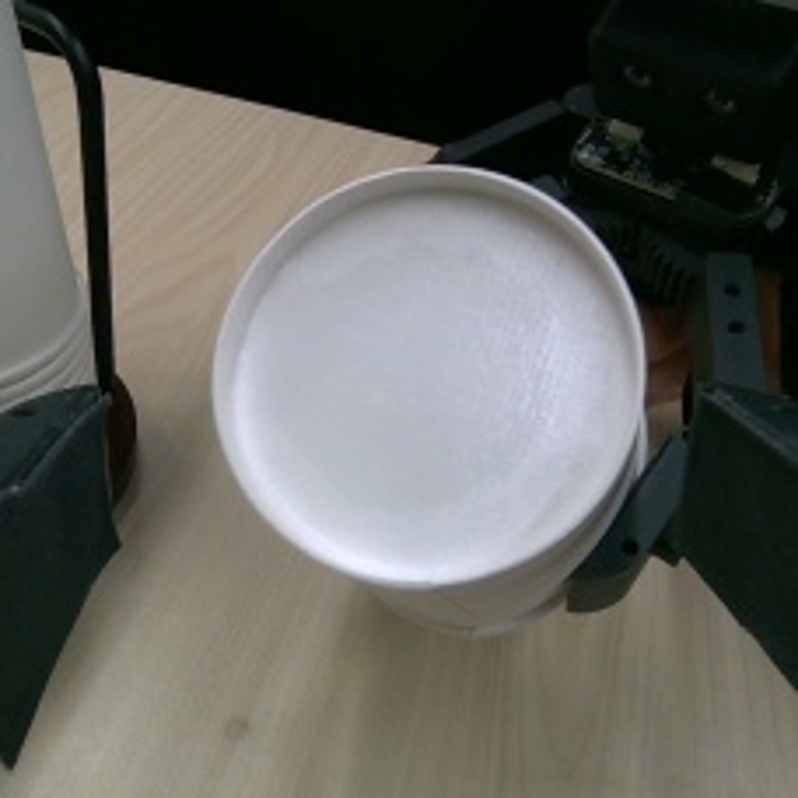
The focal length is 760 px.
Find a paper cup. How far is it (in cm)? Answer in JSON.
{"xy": [432, 362], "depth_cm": 9.8}
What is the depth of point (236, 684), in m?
0.20
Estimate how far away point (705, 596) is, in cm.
23.6
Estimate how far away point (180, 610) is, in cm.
21.0
